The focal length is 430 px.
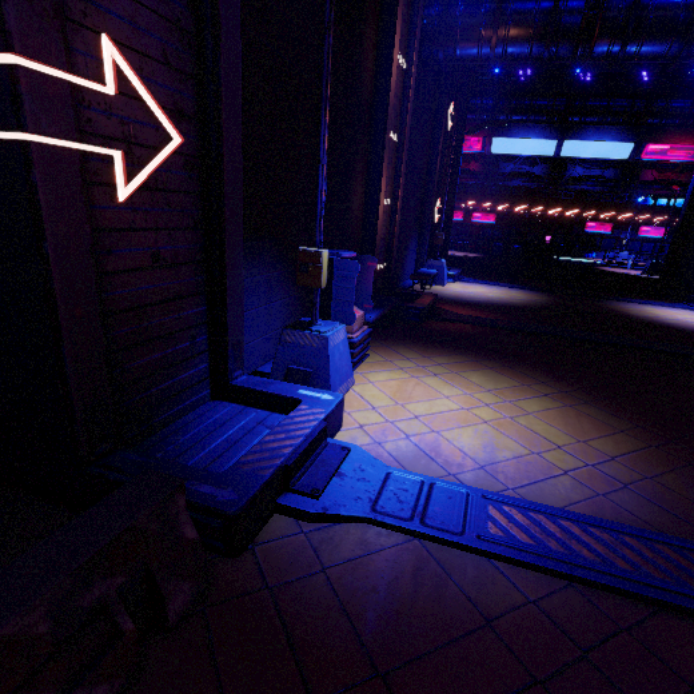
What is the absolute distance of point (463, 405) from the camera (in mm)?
6456

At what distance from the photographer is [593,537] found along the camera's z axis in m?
3.69

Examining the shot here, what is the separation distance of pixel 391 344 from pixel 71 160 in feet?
22.5

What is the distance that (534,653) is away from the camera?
2681 mm

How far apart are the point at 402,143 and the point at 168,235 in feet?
31.6

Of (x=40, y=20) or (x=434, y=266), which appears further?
(x=434, y=266)

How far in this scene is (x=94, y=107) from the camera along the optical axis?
3.49 m

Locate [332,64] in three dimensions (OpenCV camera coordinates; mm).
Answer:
(-242, -4998, 7953)

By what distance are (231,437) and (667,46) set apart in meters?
15.4

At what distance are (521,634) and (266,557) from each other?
194 cm

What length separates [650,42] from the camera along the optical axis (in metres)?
12.0

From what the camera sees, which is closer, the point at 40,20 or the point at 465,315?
the point at 40,20

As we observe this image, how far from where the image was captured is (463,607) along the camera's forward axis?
2.98m

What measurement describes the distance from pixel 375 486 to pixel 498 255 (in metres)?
35.2

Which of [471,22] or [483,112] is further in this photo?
[483,112]

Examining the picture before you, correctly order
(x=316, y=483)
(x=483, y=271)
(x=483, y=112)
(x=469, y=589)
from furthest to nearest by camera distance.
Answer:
(x=483, y=112) → (x=483, y=271) → (x=316, y=483) → (x=469, y=589)

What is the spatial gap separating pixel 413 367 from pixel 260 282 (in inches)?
124

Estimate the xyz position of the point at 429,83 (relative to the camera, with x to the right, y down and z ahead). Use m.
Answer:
(2.94, -9.33, 15.79)

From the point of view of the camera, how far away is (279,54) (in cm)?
625

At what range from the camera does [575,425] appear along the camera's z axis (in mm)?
6058

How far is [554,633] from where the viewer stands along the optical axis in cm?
283

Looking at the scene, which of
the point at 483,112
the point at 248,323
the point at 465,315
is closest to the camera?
the point at 248,323

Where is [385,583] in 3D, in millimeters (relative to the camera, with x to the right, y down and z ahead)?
(291, 1816, 3146)
